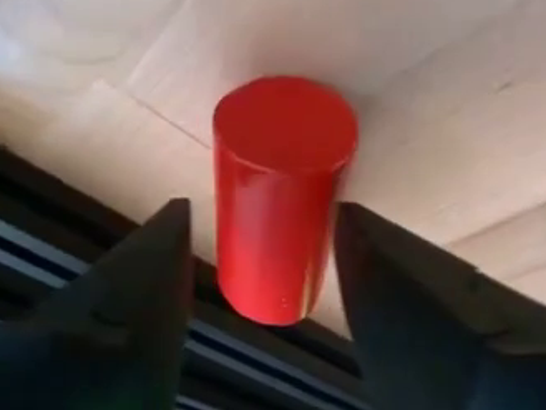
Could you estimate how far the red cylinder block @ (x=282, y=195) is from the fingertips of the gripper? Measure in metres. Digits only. 0.012
